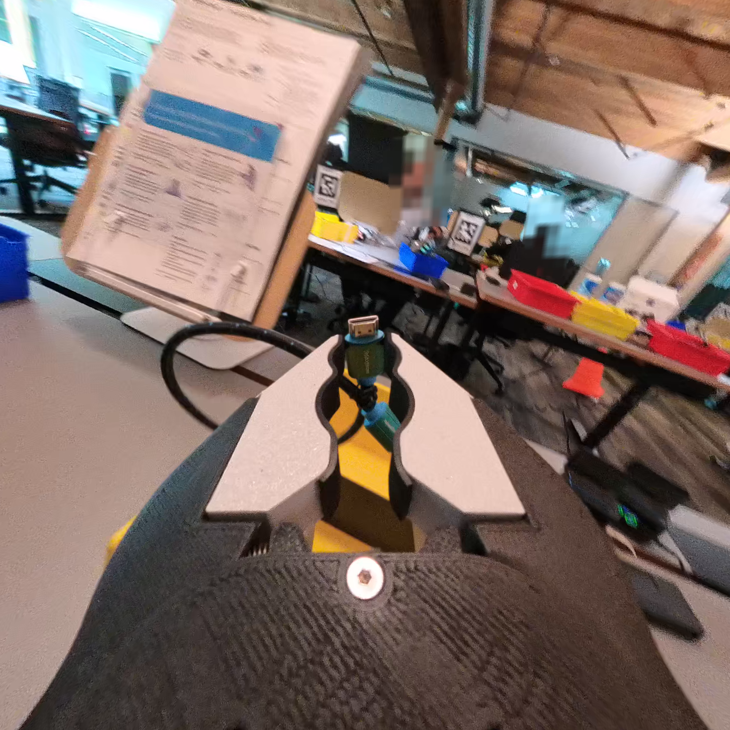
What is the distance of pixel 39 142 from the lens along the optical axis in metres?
2.627

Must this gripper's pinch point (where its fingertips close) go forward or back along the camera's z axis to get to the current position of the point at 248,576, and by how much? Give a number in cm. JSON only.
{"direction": "back", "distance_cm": 10.3}

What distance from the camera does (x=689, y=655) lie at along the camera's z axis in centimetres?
32.9

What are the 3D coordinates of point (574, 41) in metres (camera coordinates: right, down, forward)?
(2.538, -3.914, 3.707)

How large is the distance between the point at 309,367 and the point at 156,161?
514 millimetres

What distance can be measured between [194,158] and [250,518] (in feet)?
1.748

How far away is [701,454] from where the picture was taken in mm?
2540

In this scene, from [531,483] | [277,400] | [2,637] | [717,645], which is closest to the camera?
[531,483]

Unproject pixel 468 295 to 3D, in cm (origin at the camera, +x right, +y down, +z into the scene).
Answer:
(55.3, -36.9, 162.9)

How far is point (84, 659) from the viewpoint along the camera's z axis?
4.4 cm

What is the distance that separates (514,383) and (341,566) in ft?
9.536

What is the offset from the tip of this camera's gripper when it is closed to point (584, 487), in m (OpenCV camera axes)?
(0.313, 0.189, 0.285)

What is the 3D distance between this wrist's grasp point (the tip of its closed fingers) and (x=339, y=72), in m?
0.493

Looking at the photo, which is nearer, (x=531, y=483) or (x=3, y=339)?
(x=531, y=483)

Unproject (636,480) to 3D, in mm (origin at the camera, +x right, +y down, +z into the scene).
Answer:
(405, 172, 457)

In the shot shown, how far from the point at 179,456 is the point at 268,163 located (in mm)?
395

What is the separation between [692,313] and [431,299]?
601.2 cm

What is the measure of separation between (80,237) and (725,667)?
37.26 inches

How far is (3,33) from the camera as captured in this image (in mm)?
3892

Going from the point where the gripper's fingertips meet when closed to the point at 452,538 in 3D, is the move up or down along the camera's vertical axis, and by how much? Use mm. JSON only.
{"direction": "down", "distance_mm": 47}

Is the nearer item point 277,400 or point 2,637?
point 277,400

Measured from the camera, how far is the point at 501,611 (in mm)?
46

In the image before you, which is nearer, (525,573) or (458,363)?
(525,573)

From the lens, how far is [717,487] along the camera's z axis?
2.147m

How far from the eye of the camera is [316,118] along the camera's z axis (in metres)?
0.424

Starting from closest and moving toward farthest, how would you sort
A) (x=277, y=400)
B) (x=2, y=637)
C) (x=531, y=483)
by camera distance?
(x=531, y=483) < (x=277, y=400) < (x=2, y=637)

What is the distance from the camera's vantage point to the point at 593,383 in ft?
9.135
